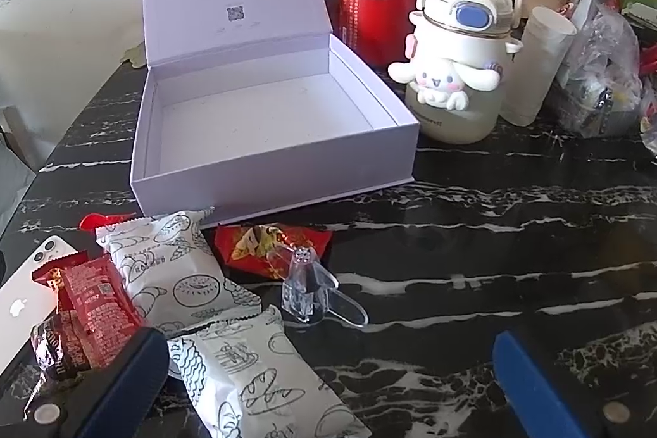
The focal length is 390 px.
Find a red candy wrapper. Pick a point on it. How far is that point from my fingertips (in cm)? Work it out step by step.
Where the fingertips would meet: at (333, 323), depth ≈ 12.9 cm
Red candy wrapper: at (244, 247), depth ≈ 24.7 cm
Forward = object depth - fingertip depth = 24.7 - 12.9 = 11.8 cm
Right of the fingertips ≈ -5.7 cm
Down from the fingertips ≈ -1.6 cm
Straight-line distance = √(forward² + right² + down²) = √(11.8² + (-5.7)² + (-1.6)²) = 13.2 cm
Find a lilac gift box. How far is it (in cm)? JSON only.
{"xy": [262, 116], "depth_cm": 40.2}
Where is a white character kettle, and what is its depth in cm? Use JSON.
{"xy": [459, 53], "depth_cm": 29.1}
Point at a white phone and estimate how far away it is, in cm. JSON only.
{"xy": [12, 316], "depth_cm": 22.0}
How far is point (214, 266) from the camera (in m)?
0.229
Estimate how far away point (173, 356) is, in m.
0.170
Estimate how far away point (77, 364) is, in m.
0.164
